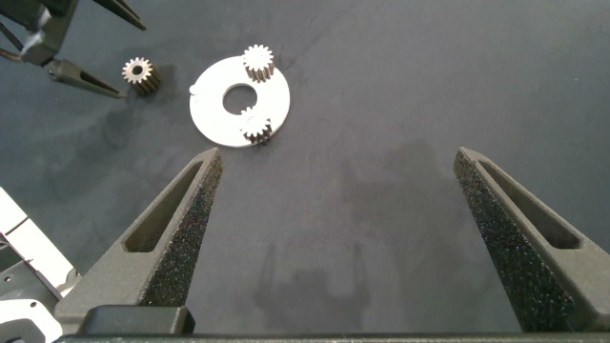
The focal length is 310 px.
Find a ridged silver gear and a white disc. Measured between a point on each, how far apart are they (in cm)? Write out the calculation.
Ridged silver gear: at (257, 125), depth ≈ 38.6 cm
White disc: at (219, 124), depth ≈ 41.8 cm
Offset across the image ≈ 5.7 cm
Depth offset = 41.8 - 38.6 = 3.2 cm
Straight-line distance = √(offset across the image² + depth offset²) = √(5.7² + 3.2²) = 6.5 cm
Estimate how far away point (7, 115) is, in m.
0.433
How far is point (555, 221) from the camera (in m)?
0.085
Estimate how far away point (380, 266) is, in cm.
36.7
